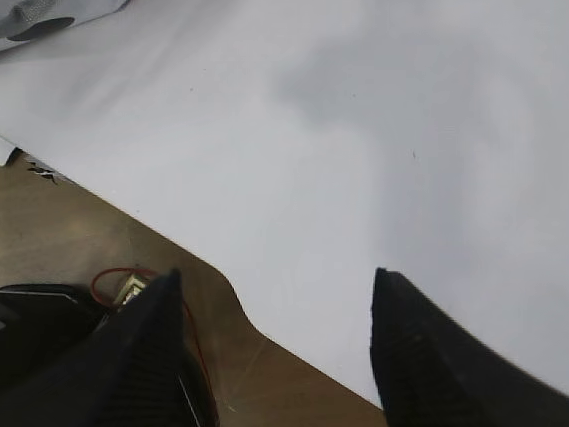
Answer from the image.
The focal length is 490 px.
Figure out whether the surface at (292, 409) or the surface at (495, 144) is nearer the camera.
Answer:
It's the surface at (495, 144).
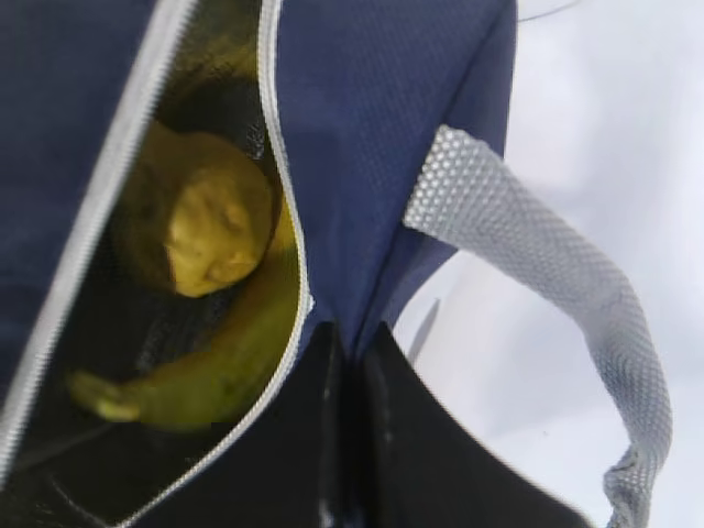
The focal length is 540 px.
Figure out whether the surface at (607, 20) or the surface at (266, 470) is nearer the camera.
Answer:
It's the surface at (266, 470).
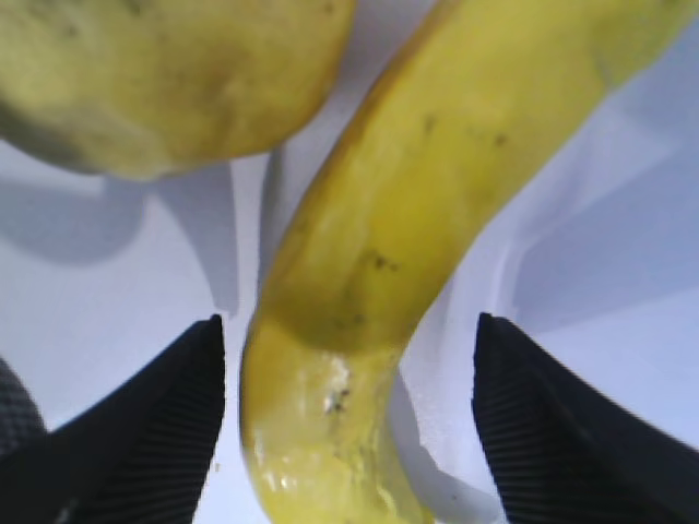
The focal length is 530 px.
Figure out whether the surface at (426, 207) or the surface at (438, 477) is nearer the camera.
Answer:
It's the surface at (426, 207).
